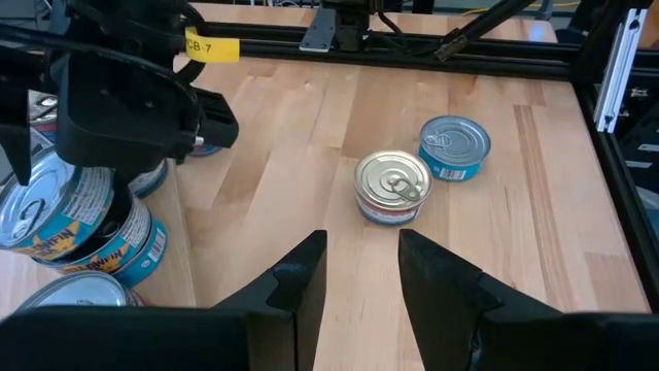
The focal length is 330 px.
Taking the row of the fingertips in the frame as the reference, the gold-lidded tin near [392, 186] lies above it.
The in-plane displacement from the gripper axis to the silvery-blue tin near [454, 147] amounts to 137 mm right and 35 mm down.
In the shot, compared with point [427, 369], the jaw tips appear higher.
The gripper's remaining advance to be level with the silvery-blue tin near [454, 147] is 301 mm.
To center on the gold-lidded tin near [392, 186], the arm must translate right.
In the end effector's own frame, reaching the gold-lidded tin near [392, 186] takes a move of 55 mm right, 66 mm down and 248 mm forward.
